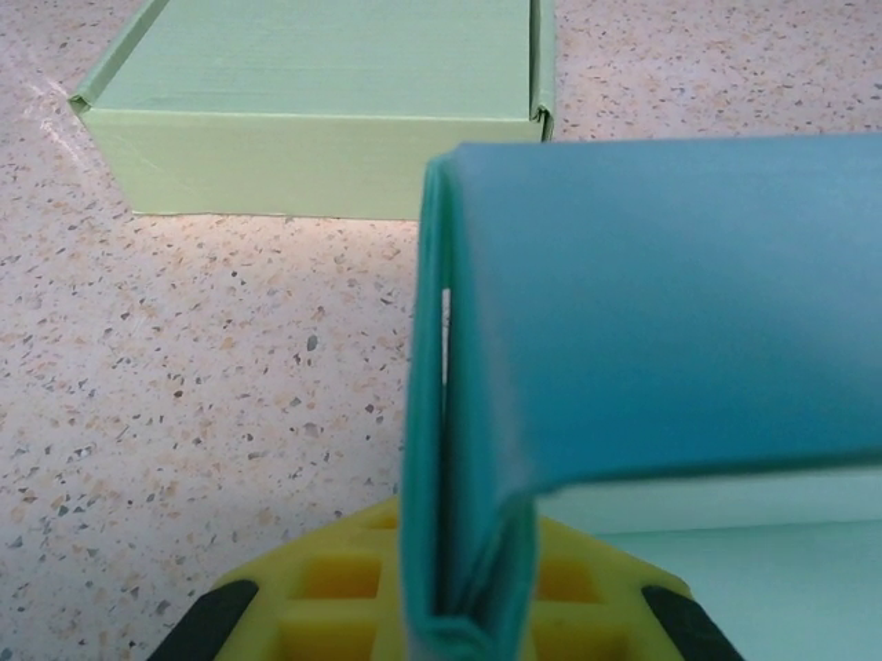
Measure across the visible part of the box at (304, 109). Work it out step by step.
Physical size ~ 15.2 cm
Endpoints: (75, 109), (551, 109)
Size in the image = 551 - 75 = 476 px
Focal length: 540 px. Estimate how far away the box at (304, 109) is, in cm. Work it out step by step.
Depth = focal length * physical size / size in the image = 540 * 15.2 / 476 = 17.2 cm
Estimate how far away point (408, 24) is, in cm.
18.9
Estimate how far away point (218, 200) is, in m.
0.191
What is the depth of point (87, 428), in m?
0.152
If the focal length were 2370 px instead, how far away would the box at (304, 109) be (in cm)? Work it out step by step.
Depth = focal length * physical size / size in the image = 2370 * 15.2 / 476 = 75.7 cm
